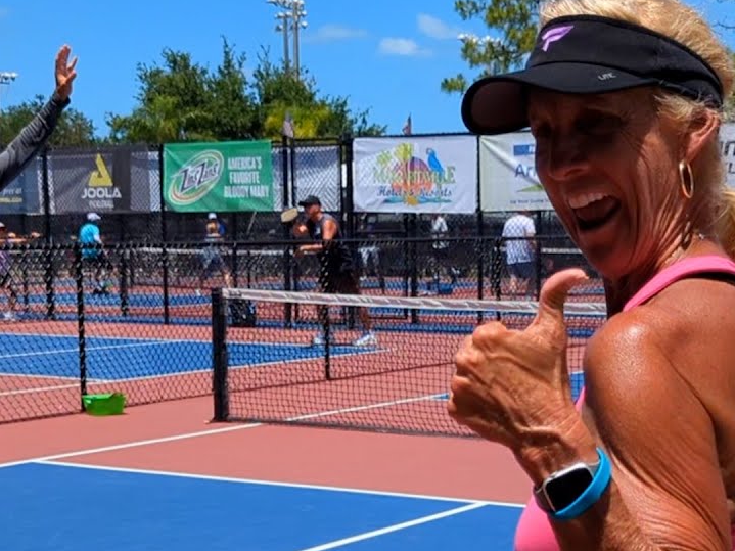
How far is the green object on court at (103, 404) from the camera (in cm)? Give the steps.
Edge pixels: (82, 405), (125, 403)
Physical span ≈ 39.0 cm
Span in the image = sqrt((125 - 82)^2 + (405 - 403)^2) = 43 px
Focal length ≈ 1320 px
Depth = focal length * physical span / span in the image = 1320 * 39.0 / 43 = 1197.2 cm
